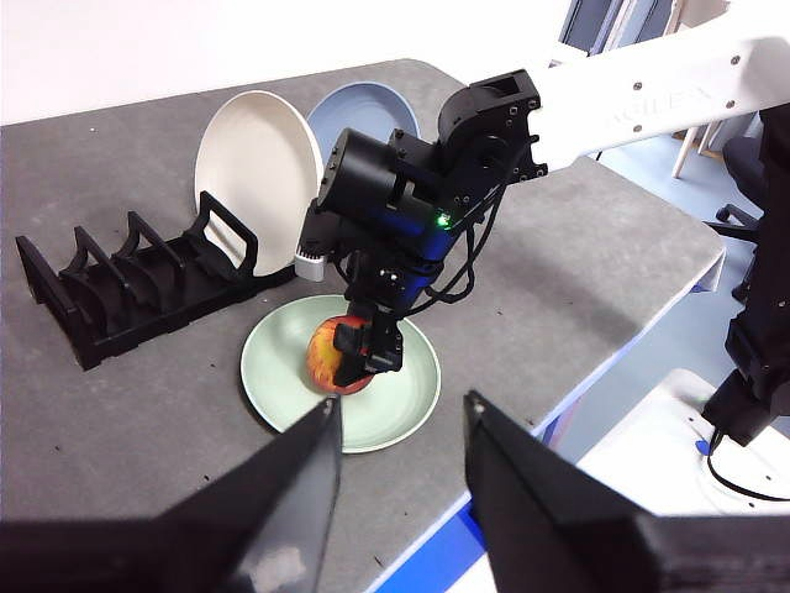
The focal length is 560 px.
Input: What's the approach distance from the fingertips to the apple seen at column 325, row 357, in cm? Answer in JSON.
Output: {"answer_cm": 35}
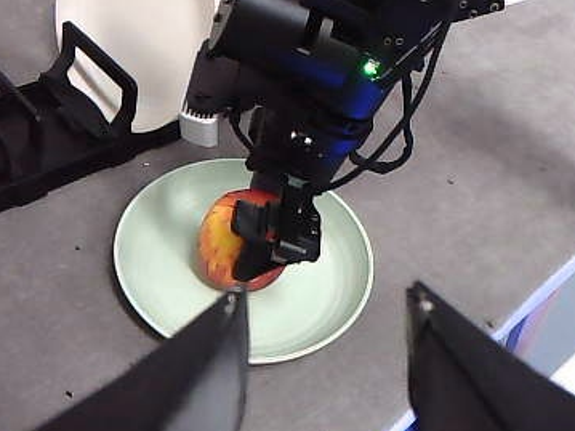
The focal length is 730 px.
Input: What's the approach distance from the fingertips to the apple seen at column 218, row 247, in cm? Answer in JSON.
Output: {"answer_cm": 35}
